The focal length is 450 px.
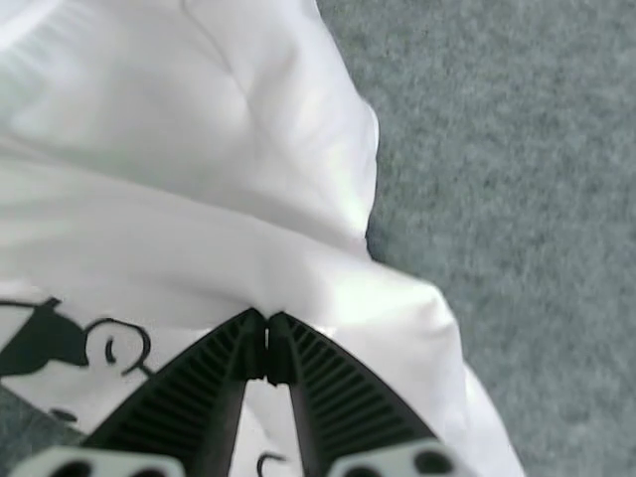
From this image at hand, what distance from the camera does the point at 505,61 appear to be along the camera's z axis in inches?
7.83

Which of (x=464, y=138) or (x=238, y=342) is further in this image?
(x=464, y=138)

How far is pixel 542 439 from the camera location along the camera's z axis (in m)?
0.179

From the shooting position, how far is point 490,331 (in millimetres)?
183

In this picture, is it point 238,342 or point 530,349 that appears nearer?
point 238,342

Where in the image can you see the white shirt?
(200,179)

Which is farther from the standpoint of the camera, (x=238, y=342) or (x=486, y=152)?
(x=486, y=152)

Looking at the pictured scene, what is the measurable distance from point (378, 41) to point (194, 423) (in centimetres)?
17.2

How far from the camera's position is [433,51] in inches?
7.80

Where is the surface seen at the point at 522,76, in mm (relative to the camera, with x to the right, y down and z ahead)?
(92, -69, 198)

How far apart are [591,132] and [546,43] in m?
0.045

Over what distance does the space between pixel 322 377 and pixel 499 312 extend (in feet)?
0.366

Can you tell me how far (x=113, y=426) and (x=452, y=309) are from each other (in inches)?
5.42

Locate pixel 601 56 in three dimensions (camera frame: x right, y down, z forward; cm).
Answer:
(13.1, -8.0, 20.3)

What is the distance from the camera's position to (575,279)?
7.37 inches

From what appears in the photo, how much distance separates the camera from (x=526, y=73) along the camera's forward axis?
19.9 centimetres

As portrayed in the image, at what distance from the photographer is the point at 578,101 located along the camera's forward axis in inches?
7.80

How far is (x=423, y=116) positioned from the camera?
193 millimetres
